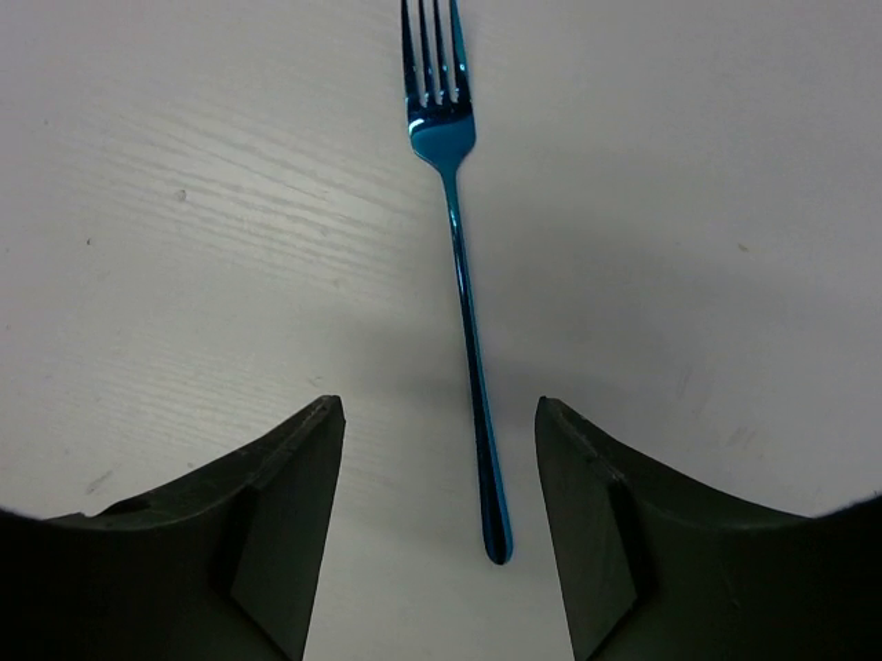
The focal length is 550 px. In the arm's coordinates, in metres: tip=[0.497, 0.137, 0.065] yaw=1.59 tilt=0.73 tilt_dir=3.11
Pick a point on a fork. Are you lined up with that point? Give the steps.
Fork: at (462, 303)
Where the gripper would land if it went straight down: (431, 363)
Gap right in the picture ≈ 0.011 m
Gap up in the picture ≈ 0.023 m
Picture right, in the arm's axes = (cos(yaw), sin(yaw)) = (cos(1.59), sin(1.59)) = (-0.019, 1.000)
Picture up, in the arm's axes = (-sin(yaw), cos(yaw)) = (-1.000, -0.019)
Move = gap right · picture right + gap up · picture up = 0.011 · (-0.019, 1.000) + 0.023 · (-1.000, -0.019) = (-0.023, 0.011) m
Goal = tip + move = (0.497, 0.137) + (-0.023, 0.011) = (0.474, 0.148) m
Distance to move = √((-0.023)² + 0.011²) = 0.025 m
Lined up (within 0.02 m)? 0.025 ≥ 0.02, so no
